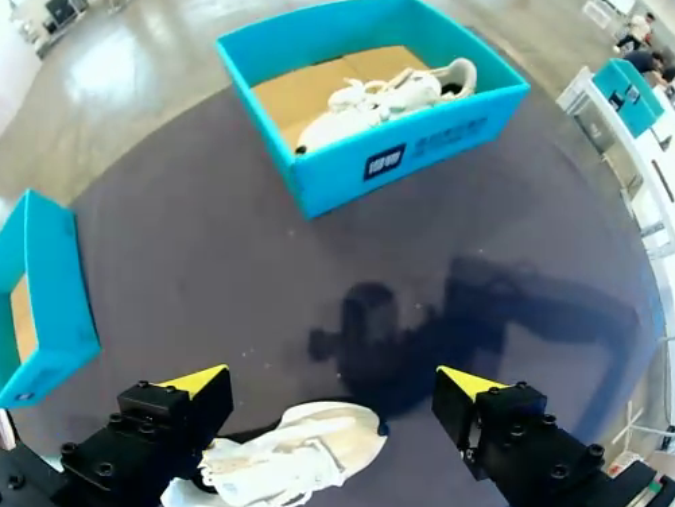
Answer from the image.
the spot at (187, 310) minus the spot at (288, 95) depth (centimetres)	-8.9
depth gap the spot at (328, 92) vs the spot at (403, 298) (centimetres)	8.5
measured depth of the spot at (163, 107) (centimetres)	144.0
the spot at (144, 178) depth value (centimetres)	40.1
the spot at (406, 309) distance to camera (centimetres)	34.9
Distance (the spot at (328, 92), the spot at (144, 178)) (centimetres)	35.3
